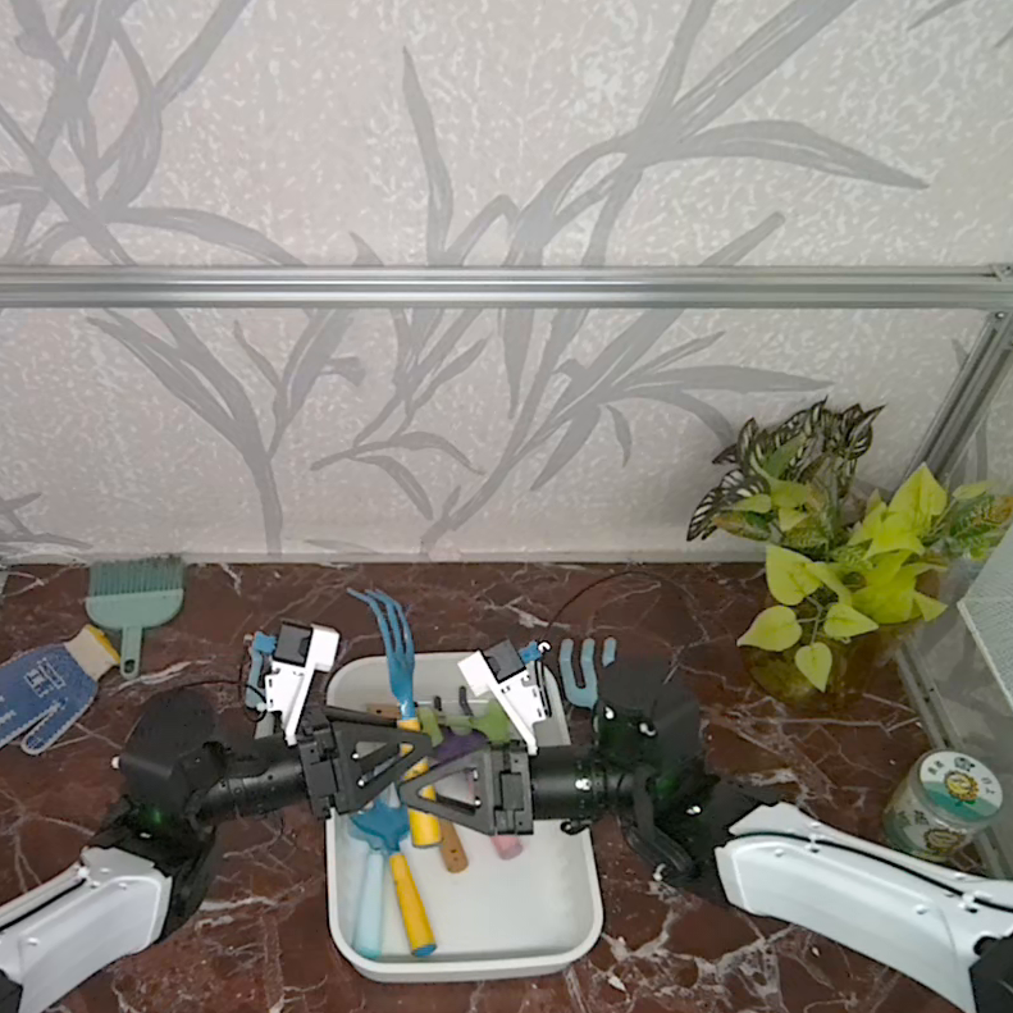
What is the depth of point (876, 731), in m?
1.067
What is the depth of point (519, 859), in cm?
95.8
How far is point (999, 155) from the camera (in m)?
0.881
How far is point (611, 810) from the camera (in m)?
0.702
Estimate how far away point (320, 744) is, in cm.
70.7
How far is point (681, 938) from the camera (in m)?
0.912
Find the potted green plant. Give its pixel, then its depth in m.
(853, 565), 0.902 m
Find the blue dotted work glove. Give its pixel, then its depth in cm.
(48, 688), 109.9 cm
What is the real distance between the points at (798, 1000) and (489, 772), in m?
0.423
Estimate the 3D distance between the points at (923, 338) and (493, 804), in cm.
75.4
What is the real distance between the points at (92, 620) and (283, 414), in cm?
34.7
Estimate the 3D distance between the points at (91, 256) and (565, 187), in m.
0.477
